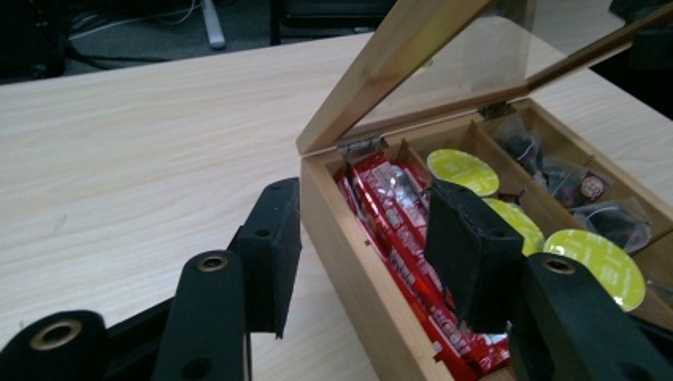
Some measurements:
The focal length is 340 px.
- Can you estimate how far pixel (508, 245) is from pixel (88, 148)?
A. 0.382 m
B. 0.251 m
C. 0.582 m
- A.
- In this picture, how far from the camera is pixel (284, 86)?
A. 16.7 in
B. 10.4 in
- A.
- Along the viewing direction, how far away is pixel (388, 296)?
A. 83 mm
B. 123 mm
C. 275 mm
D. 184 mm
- D.
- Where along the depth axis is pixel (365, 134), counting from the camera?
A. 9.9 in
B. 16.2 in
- A.
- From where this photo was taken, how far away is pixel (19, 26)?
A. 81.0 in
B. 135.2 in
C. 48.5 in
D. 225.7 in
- C.
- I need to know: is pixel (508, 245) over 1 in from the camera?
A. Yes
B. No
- A.
